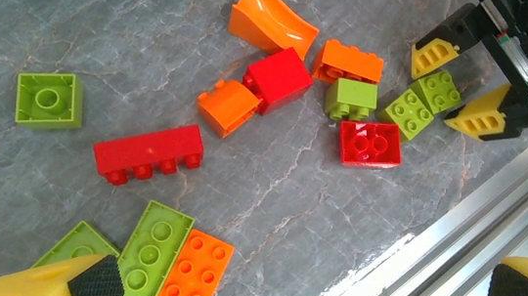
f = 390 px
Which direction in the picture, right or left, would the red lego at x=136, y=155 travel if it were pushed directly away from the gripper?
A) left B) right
A
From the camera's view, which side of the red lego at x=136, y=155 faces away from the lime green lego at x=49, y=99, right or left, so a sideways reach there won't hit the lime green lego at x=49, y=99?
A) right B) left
A
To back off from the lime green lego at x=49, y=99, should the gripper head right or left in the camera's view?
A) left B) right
B
